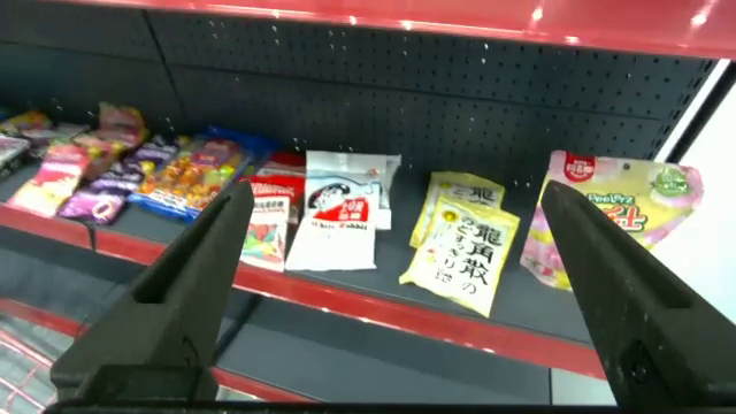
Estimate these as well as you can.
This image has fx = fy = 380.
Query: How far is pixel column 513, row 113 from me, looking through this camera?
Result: That's 61 centimeters.
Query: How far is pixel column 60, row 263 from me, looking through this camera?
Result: That's 111 centimeters.
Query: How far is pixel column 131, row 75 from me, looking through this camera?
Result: That's 79 centimeters.
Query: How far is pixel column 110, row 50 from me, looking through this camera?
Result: That's 76 centimeters.
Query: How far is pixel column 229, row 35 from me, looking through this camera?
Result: That's 66 centimeters.
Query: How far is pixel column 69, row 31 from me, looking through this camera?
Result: That's 75 centimeters.
